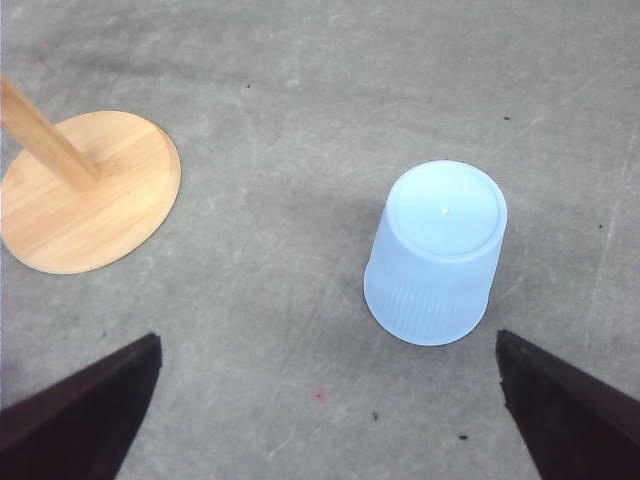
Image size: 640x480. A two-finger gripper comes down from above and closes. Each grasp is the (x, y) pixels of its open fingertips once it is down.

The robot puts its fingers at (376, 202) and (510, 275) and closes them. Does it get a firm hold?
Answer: Yes

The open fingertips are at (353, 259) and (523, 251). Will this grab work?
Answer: Yes

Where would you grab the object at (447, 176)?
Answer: [[362, 232], [510, 271]]

